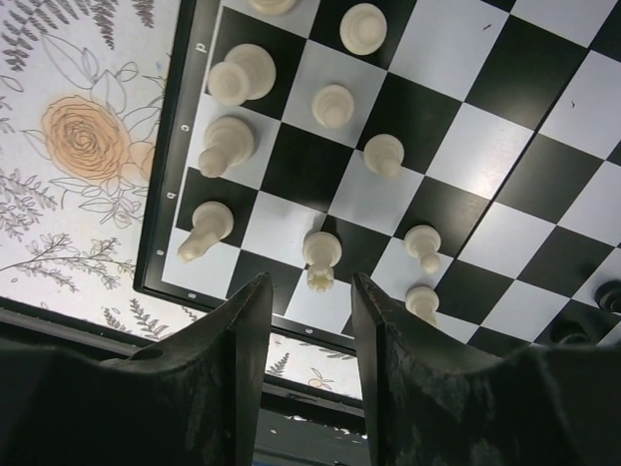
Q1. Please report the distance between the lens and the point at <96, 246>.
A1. 21 centimeters

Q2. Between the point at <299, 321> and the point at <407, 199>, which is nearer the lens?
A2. The point at <407, 199>

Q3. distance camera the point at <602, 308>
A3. 19 centimeters

